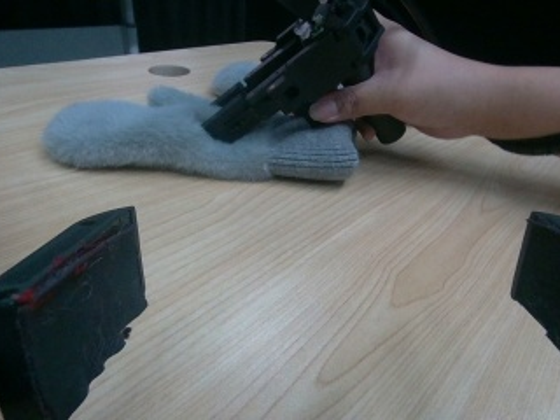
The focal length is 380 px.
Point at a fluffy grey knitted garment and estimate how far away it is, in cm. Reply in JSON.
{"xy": [102, 135], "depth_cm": 25.6}
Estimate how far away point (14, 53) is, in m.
1.370
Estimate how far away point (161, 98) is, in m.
0.312
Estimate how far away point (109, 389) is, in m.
0.140
